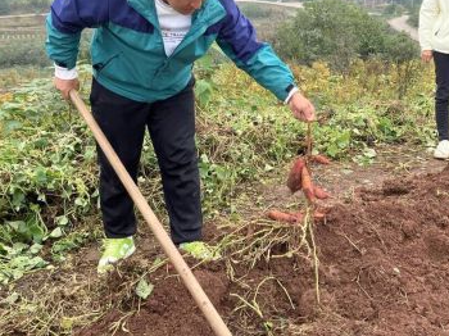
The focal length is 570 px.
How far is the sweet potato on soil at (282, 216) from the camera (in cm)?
277.0
